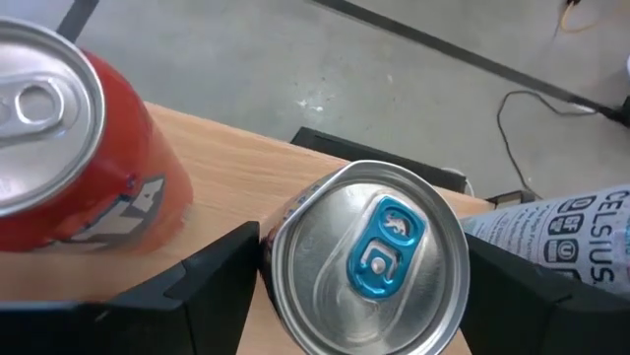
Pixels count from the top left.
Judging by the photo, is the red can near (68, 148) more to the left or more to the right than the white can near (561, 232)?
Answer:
Left
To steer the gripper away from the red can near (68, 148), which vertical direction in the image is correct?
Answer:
Down
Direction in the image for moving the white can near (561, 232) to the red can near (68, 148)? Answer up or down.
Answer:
Up
